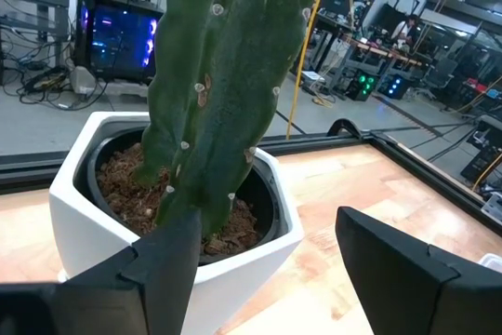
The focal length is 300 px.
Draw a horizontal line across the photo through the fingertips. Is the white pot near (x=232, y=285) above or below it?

below

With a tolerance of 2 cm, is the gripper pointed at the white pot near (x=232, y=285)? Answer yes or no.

no

